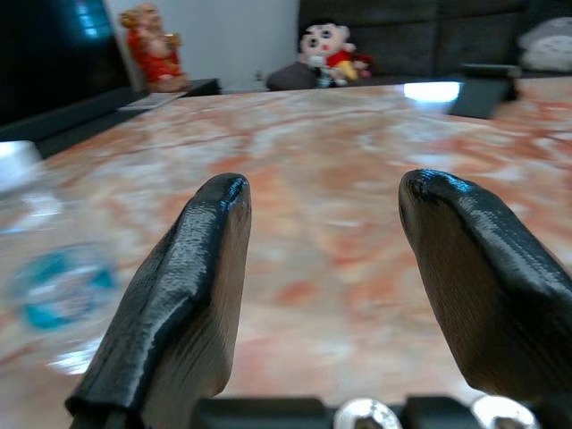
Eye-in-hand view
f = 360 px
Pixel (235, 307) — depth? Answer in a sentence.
Seen from the camera, pixel (235, 307) lies at a depth of 7.6 cm.
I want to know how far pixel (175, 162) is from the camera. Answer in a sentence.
From where the picture was taken, pixel (175, 162) is about 51.2 cm away.
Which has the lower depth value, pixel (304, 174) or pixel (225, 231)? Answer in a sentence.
Depth-wise, of pixel (304, 174) and pixel (225, 231), the nearer is pixel (225, 231).
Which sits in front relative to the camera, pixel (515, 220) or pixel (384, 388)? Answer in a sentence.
Between pixel (515, 220) and pixel (384, 388), the one that comes first in depth is pixel (515, 220).
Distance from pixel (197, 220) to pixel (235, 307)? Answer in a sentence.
Pixel (235, 307) and pixel (197, 220) are 2.1 cm apart.
